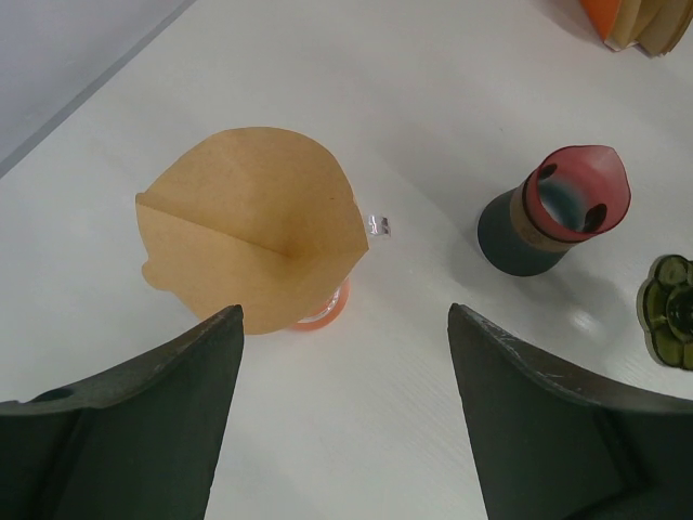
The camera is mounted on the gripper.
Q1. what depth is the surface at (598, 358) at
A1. The depth of the surface at (598, 358) is 41.5 centimetres.

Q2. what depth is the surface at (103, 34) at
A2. The depth of the surface at (103, 34) is 47.1 centimetres.

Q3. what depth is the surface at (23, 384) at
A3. The depth of the surface at (23, 384) is 42.0 centimetres.

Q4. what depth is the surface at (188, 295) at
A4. The depth of the surface at (188, 295) is 21.1 centimetres.

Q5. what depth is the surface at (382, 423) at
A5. The depth of the surface at (382, 423) is 40.7 centimetres.

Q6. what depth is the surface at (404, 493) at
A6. The depth of the surface at (404, 493) is 39.3 centimetres.

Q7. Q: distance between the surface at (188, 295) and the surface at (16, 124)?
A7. As the crow flies, the surface at (188, 295) to the surface at (16, 124) is 42.0 centimetres.

